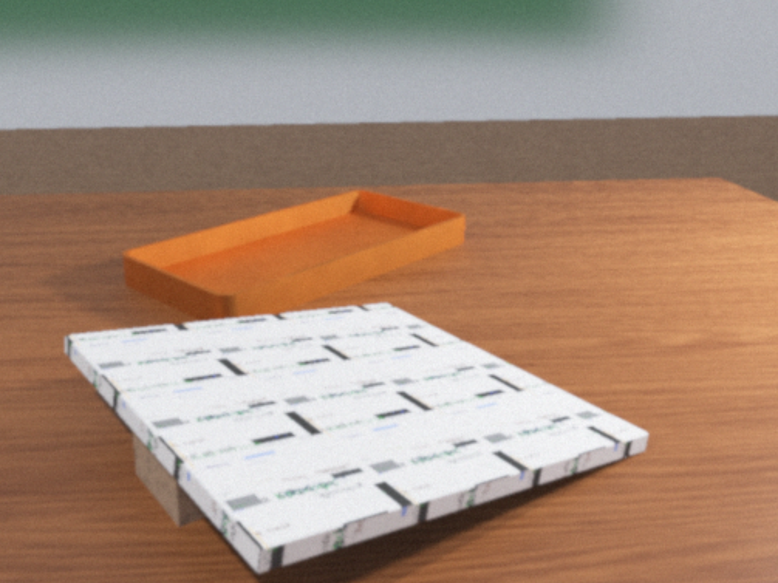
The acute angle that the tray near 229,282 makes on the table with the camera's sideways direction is 49°.
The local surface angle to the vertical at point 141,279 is 0°.
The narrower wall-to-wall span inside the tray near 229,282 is 10.6 cm.
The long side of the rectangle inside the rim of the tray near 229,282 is 22.8 cm.
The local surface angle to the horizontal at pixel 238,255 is 0°.
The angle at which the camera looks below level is 22°.
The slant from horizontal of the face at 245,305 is 90°.
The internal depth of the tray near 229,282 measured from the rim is 1.8 cm.
